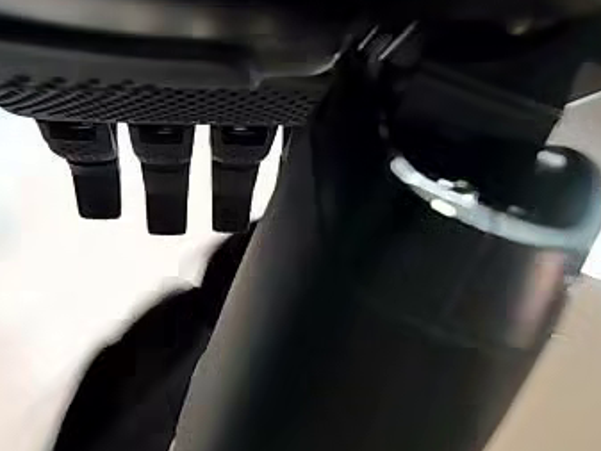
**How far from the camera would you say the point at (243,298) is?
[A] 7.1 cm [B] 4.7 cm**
[A]

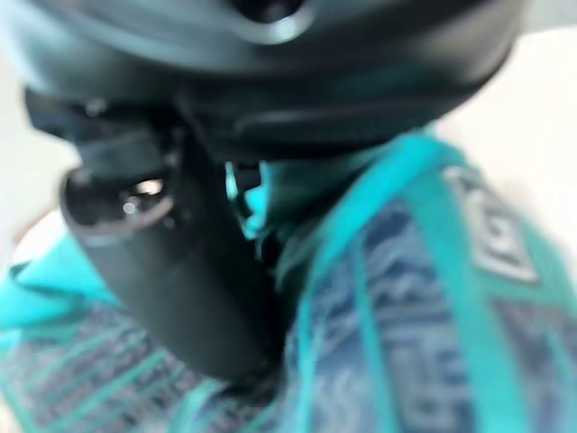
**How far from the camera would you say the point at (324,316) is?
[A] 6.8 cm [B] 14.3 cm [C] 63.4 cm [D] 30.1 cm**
[A]

